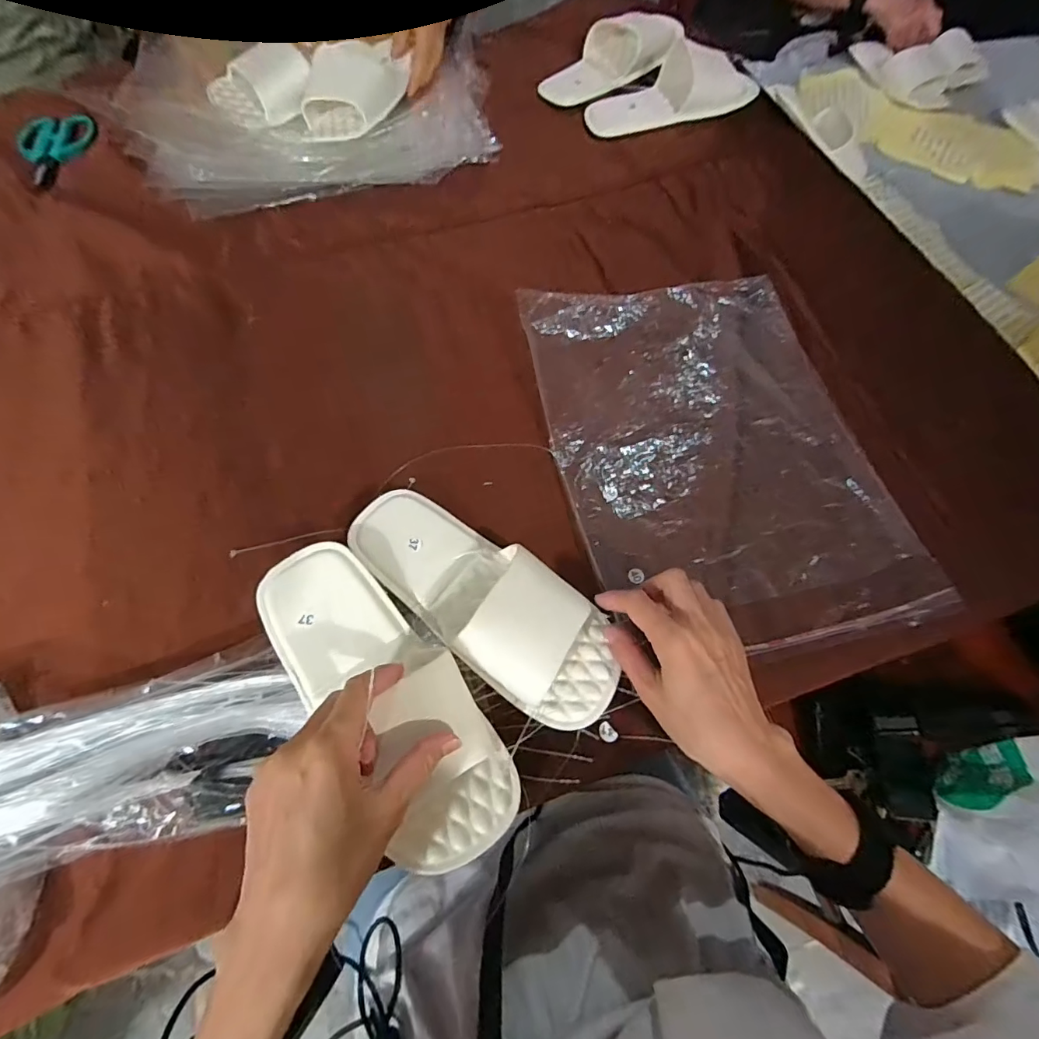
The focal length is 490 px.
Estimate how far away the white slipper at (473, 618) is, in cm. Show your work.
Edge pixels: (369, 503), (611, 702)
Physical span parallel to the image plane: about 23.4 cm
Span in the image = sqrt((611 - 369)^2 + (702 - 503)^2) = 313 px
Distance from the camera = focal length * physical span / span in the image = 490 * 23.4 / 313 = 36.6 cm
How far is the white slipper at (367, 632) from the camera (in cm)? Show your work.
Edge pixels: (307, 548), (477, 858)
Physical span parallel to the image plane: about 23.6 cm
Span in the image = sqrt((477 - 307)^2 + (858 - 548)^2) = 354 px
Distance from the camera = focal length * physical span / span in the image = 490 * 23.6 / 354 = 32.7 cm
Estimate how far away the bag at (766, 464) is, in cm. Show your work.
Edge pixels: (519, 293), (959, 608)
Physical span parallel to the image plane: about 50.2 cm
Span in the image = sqrt((959 - 519)^2 + (608 - 293)^2) = 541 px
Distance from the camera = focal length * physical span / span in the image = 490 * 50.2 / 541 = 45.5 cm
